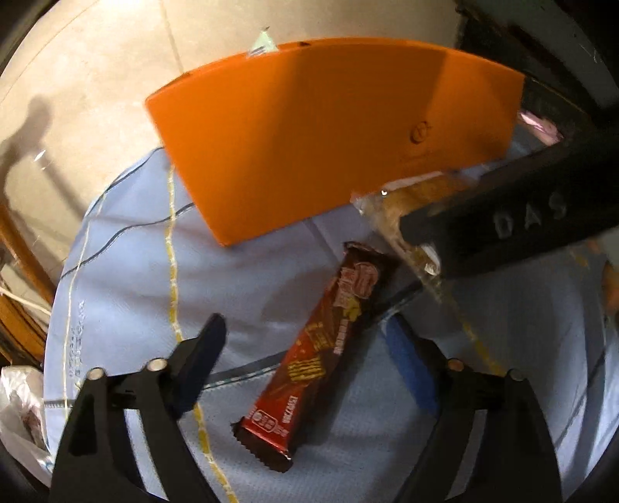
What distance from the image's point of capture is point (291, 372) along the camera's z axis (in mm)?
98

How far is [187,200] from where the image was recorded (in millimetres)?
209

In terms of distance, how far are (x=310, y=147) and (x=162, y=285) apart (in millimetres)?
139

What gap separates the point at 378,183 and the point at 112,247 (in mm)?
262

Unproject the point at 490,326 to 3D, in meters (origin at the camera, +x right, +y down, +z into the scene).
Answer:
(0.107, 0.041, 0.103)

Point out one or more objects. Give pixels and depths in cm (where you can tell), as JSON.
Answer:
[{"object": "orange box", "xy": [309, 127], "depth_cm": 11.6}, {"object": "blue cloth", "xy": [127, 294], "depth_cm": 15.0}, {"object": "pale tiled wall", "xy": [96, 77]}, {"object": "long red-brown snack bar", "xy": [317, 356], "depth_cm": 10.1}]

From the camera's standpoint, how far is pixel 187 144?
0.322ft

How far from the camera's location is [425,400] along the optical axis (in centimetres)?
6.6

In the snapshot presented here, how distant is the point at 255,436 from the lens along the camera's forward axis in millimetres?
82

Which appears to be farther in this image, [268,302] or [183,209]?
[183,209]

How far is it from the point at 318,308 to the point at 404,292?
0.168 feet

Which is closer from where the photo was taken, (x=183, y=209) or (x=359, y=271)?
(x=359, y=271)

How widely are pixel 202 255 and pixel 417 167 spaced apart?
179mm

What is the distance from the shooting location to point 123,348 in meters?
0.123

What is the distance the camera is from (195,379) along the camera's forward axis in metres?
0.074

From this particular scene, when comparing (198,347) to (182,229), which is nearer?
(198,347)

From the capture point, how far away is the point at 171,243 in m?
0.175

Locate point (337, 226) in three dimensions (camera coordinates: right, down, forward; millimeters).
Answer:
(22, -20, 162)
